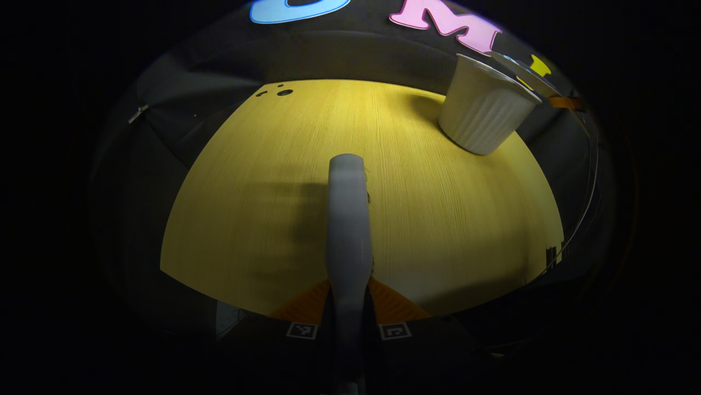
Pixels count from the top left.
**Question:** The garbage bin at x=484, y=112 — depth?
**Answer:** 23.1 centimeters or so.

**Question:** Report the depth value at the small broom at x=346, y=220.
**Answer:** Its depth is about 13.2 centimeters.

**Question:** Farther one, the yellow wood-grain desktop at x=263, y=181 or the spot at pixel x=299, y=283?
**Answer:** The yellow wood-grain desktop at x=263, y=181 is the farther one.

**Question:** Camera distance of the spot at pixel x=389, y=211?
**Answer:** It's roughly 26.7 centimeters from the lens.

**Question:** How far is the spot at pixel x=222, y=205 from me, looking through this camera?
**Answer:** Approximately 26.2 centimeters.

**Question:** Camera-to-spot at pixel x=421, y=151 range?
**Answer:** That's 33.2 centimeters.

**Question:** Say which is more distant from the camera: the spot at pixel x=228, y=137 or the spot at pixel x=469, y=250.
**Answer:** I'd go with the spot at pixel x=228, y=137.

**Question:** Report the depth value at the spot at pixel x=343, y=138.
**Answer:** Around 34.0 centimeters.

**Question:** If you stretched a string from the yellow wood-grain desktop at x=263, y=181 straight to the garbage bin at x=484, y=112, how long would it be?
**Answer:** Best guess: 46.5 centimeters.

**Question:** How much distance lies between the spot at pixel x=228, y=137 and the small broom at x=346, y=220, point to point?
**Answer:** About 43.1 centimeters apart.

